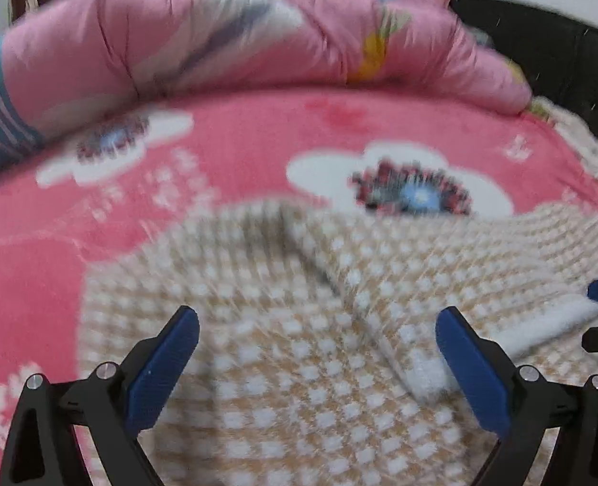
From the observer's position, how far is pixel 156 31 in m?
0.329

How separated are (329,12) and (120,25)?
363 millimetres

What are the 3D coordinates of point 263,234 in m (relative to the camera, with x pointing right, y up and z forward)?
(-0.020, 0.005, 0.169)

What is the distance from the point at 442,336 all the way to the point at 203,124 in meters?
0.381

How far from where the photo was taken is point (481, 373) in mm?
71

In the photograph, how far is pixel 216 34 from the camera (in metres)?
0.378

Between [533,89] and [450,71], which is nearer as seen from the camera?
[450,71]

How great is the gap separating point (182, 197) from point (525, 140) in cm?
60.9

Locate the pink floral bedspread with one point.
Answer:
(26, 267)

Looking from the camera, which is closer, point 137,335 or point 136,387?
point 136,387

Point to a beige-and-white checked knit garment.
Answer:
(304, 411)

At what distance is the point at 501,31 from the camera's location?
719 millimetres

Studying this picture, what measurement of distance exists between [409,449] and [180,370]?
0.091m

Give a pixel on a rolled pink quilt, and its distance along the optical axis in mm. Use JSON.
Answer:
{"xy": [242, 42], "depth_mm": 399}

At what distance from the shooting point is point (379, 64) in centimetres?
48.5

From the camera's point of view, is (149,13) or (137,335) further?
(149,13)

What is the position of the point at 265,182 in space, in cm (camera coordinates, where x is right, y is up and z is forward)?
(-3.2, 5.7, 27.2)

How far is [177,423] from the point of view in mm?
93

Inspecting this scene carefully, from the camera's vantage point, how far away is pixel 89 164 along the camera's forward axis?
30.5cm

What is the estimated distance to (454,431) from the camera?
90 mm
